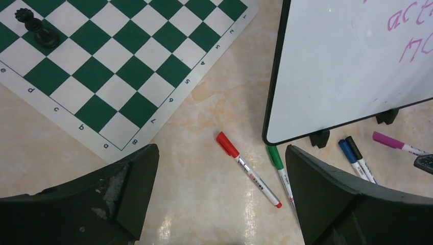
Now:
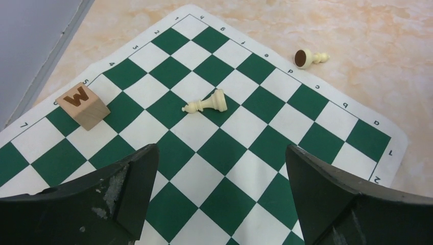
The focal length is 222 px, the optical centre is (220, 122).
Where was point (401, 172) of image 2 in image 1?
[248, 28]
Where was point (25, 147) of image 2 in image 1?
out of view
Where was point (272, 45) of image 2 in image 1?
out of view
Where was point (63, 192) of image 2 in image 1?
on the gripper
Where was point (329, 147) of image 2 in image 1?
[205, 9]
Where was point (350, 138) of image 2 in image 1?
[221, 4]
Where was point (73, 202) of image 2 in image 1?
on the gripper
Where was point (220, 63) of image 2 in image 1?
out of view
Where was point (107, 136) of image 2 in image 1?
out of view
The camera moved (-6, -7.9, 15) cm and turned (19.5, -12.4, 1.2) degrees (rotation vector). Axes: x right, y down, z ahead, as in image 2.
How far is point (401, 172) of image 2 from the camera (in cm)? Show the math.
In image 1: (248, 28)
Lens distortion: small
Corrected for the turn = (248, 28) rotated by (-19.5, 12.4, -1.2) degrees = (294, 105)
Disparity in x = 294 - 401 = -107 px
Pixels from centre = 294 - 220 = 74 px
Depth = (focal length × move right - pixels from centre × move ahead) / disparity = (222 × (-6) - 74 × 15) / (-107) = (-1332 - 1110) / (-107) = -2442 / (-107) = 22.8 cm
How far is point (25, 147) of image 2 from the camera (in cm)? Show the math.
In image 1: out of view, so can't triangulate
Depth by eye ≈ 21.5 cm
